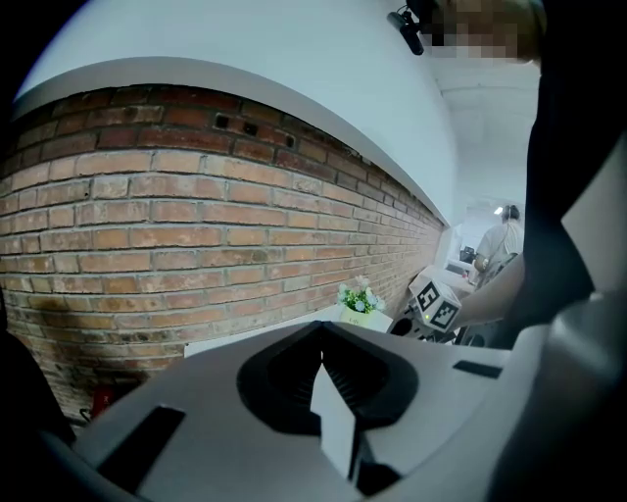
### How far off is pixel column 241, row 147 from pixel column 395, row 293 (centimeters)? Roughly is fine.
153cm.

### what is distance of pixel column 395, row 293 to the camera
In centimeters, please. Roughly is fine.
130cm.

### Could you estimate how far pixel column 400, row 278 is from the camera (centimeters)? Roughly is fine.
126cm.

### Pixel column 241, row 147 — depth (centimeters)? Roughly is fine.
31cm.

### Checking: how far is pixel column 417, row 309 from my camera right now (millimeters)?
275mm.

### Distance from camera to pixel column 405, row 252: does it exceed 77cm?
Yep.

